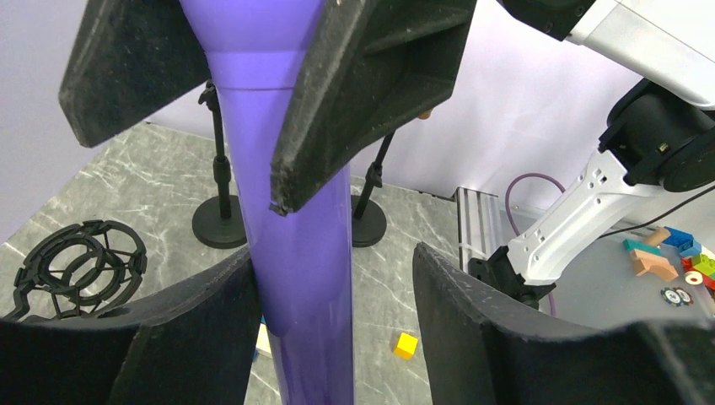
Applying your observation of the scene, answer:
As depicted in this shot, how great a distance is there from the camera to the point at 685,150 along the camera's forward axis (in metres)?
0.298

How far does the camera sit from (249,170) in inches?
3.60

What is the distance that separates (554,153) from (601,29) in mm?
520

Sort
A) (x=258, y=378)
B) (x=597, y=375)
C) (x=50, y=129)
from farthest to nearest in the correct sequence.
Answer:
1. (x=50, y=129)
2. (x=258, y=378)
3. (x=597, y=375)

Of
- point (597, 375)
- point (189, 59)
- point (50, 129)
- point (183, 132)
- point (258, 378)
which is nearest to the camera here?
point (597, 375)

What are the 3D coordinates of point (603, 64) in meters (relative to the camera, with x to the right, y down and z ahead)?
(0.392, -0.223, 0.572)

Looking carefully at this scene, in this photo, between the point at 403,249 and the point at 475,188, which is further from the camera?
the point at 475,188

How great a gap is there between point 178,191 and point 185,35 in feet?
2.031

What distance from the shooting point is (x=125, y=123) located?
9.1cm

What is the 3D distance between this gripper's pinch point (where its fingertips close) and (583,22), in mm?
219

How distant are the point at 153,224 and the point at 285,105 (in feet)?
2.002

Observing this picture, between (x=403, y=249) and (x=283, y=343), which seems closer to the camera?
(x=283, y=343)

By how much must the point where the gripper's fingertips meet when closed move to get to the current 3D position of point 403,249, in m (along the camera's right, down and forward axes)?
(0.092, 0.064, 0.519)

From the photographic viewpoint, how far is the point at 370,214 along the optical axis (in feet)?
2.252

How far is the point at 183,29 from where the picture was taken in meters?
0.099

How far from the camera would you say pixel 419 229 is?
707 millimetres

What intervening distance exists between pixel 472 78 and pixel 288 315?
1.988ft

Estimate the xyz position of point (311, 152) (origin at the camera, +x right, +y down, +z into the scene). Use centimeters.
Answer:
(-0.8, -1.0, 6.7)

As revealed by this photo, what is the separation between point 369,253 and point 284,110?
1.890ft

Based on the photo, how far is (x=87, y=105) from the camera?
81 millimetres

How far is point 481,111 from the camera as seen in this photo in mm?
667

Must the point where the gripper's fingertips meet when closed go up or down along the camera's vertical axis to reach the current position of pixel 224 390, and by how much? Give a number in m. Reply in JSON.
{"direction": "down", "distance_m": 0.032}

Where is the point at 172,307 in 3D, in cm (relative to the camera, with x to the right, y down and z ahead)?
(-4.0, 2.2, 7.8)

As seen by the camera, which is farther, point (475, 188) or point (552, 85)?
point (475, 188)

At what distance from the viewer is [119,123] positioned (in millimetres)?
89

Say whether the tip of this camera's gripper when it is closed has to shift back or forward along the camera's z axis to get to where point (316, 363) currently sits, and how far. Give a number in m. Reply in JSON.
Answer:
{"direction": "back", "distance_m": 0.019}
